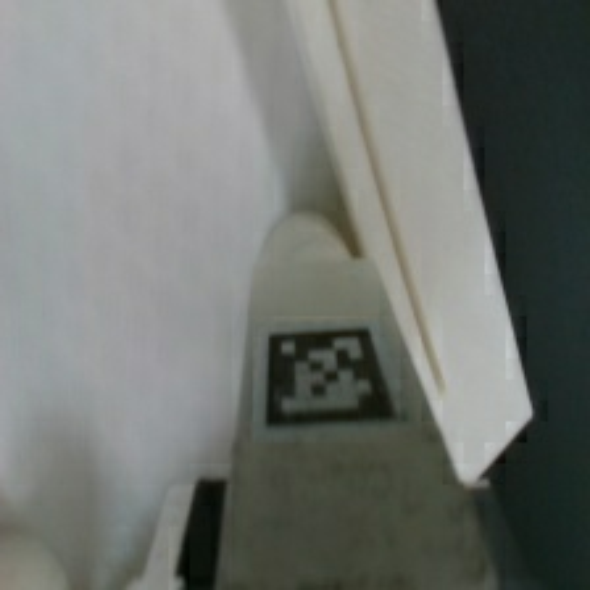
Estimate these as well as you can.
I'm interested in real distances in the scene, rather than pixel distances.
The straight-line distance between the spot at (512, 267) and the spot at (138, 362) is 12 cm.
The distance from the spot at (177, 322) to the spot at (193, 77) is 4 cm.
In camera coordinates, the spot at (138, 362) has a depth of 13 cm.
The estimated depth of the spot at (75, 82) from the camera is 12 cm.
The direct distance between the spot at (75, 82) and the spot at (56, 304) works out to 4 cm.
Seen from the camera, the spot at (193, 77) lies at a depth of 12 cm.
